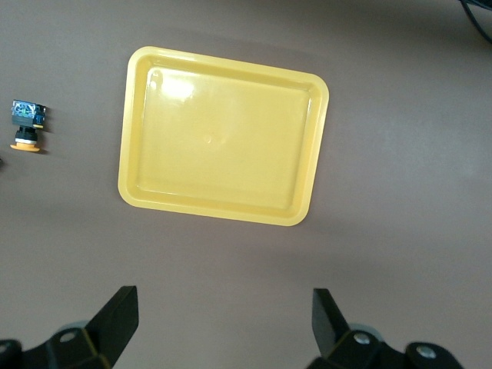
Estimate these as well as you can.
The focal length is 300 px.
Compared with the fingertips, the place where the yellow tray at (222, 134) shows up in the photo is higher.
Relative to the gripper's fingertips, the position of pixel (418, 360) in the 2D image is lower.
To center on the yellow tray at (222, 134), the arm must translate left.
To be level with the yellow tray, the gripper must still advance 15.0 inches.
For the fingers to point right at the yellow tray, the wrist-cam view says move up.
